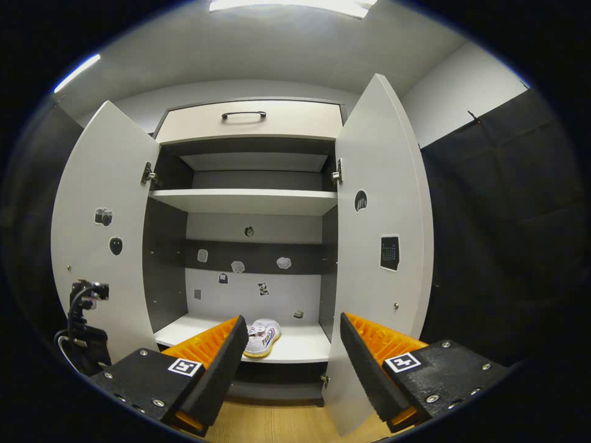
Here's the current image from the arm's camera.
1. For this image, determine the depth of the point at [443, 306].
Roughly 744 mm from the viewpoint.
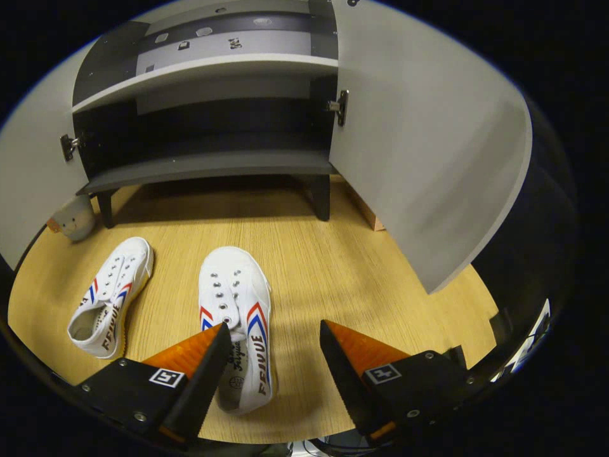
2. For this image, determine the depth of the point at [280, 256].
Roughly 307 mm from the viewpoint.
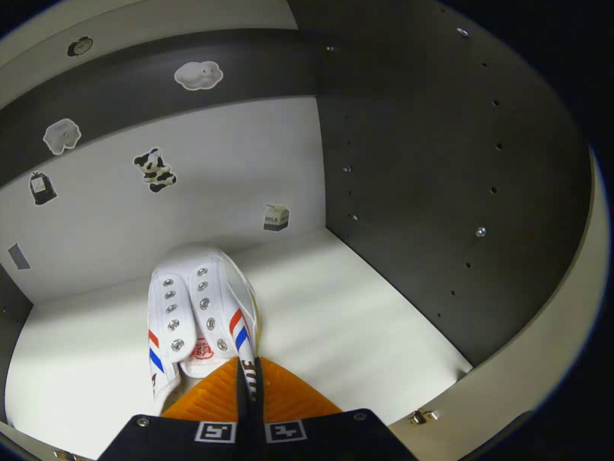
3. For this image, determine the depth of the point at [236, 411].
Roughly 69 mm from the viewpoint.
